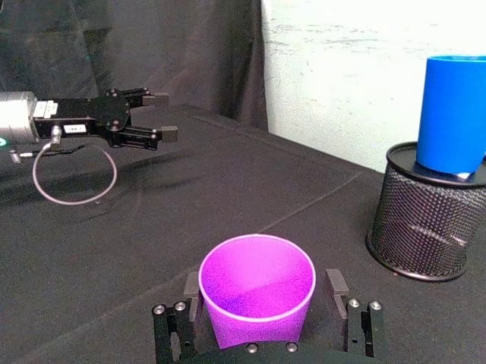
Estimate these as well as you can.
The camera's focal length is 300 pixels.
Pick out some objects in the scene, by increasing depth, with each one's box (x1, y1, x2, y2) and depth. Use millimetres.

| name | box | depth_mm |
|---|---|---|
| purple cup | [199, 234, 316, 349] | 205 |
| blue cup | [417, 55, 486, 174] | 217 |
| black mesh pen holder | [366, 143, 486, 281] | 238 |

